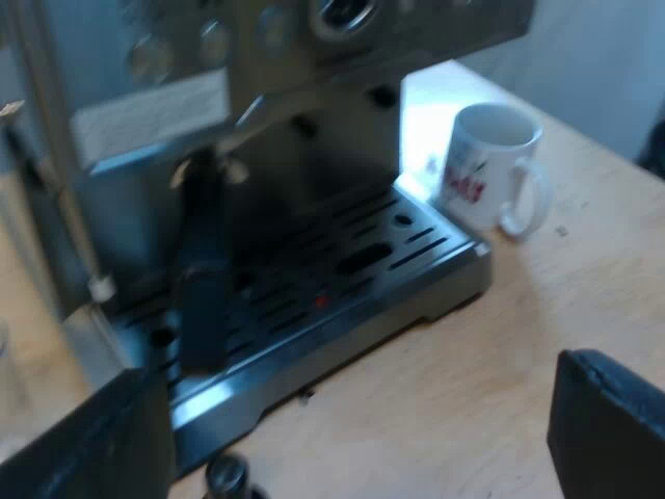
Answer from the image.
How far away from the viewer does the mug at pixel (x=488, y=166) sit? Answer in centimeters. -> 56.8 centimeters
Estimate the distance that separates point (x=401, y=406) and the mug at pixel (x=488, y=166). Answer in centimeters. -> 23.5 centimeters
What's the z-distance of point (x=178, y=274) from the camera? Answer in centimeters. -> 28.3 centimeters
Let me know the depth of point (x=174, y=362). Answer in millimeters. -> 419 millimeters
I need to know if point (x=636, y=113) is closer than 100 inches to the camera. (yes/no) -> yes
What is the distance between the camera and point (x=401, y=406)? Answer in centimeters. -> 46.8 centimeters
